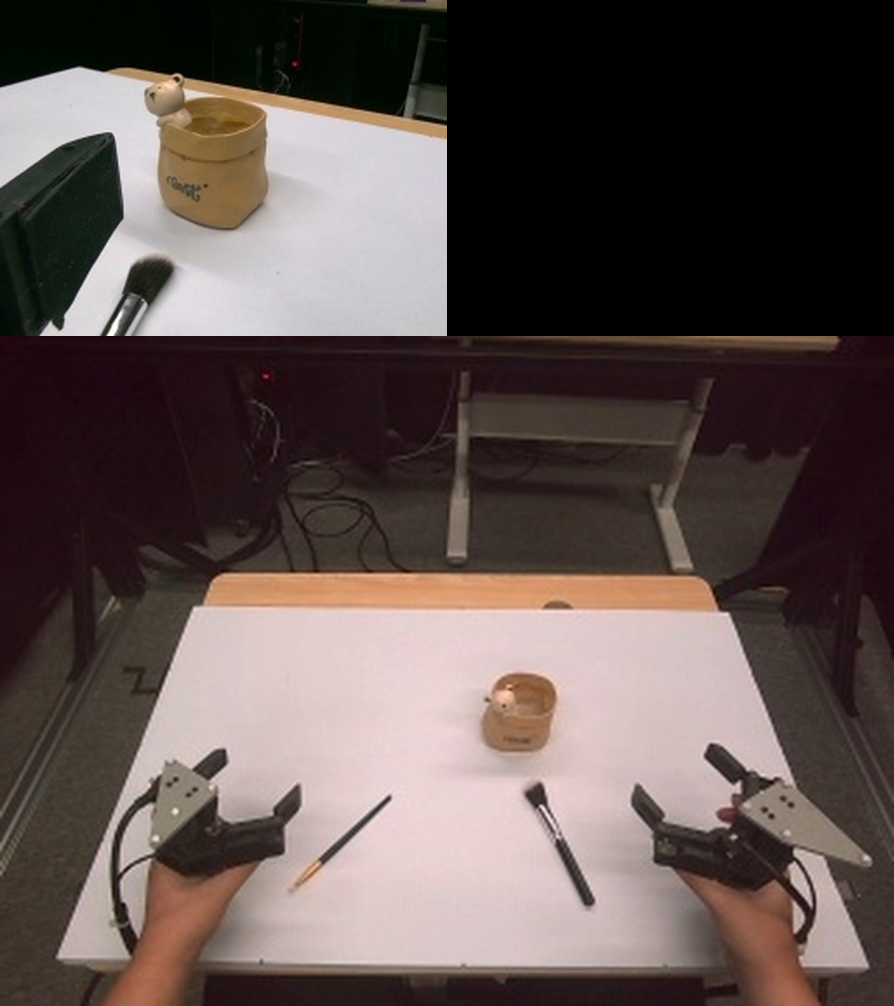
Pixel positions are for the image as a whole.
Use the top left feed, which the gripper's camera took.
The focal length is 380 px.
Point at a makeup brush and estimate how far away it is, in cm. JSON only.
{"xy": [136, 293], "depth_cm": 20.8}
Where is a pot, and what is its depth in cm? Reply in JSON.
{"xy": [214, 160], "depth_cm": 24.8}
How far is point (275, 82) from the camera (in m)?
2.023
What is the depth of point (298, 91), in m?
2.059
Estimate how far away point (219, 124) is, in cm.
30.7
